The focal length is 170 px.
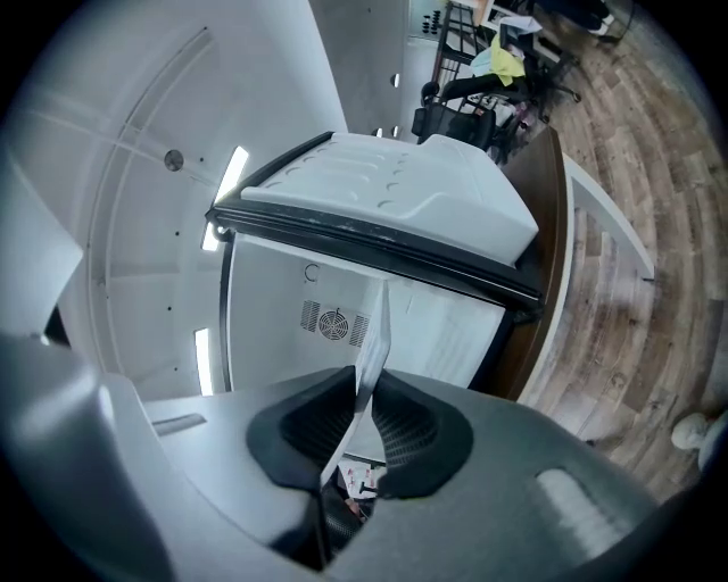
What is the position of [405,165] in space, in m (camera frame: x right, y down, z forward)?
(0.078, -0.226, 0.283)

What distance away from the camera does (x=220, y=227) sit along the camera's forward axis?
0.20m

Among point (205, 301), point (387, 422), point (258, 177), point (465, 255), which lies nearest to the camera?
point (387, 422)

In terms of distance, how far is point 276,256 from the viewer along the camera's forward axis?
31.4 cm

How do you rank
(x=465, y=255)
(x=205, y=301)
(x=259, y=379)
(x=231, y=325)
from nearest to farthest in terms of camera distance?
(x=465, y=255)
(x=231, y=325)
(x=259, y=379)
(x=205, y=301)

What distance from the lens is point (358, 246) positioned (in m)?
0.16

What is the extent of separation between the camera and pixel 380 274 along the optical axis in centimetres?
20.1

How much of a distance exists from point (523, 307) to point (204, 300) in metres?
3.14

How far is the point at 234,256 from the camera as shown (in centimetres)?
22.9

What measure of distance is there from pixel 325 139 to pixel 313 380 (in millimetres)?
481

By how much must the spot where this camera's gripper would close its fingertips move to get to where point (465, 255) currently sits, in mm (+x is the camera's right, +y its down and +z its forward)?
(105, -82, 45)

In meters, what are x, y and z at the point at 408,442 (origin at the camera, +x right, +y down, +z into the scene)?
(0.023, 0.083, 0.070)

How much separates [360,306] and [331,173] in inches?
11.47

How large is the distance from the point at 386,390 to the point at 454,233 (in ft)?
0.50

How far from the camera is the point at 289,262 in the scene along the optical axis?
362 millimetres

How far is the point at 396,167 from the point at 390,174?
0.04 m

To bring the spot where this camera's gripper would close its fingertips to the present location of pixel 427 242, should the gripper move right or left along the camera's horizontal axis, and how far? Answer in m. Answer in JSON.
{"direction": "right", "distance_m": 0.066}

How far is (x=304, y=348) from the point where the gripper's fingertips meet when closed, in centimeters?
40.4

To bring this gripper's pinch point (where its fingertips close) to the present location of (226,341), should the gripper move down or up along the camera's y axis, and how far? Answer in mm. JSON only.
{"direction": "down", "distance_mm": 51}

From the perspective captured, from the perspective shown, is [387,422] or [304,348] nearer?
[387,422]

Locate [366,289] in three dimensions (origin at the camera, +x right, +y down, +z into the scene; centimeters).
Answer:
(0.6, 1.1, 40.8)

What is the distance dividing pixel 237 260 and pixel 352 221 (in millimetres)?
203

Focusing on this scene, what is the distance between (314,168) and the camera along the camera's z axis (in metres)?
0.26

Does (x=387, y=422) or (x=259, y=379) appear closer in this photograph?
(x=387, y=422)

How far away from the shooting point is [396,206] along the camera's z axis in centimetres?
20.5

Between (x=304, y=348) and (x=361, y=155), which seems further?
(x=304, y=348)

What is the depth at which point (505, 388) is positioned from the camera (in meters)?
0.18
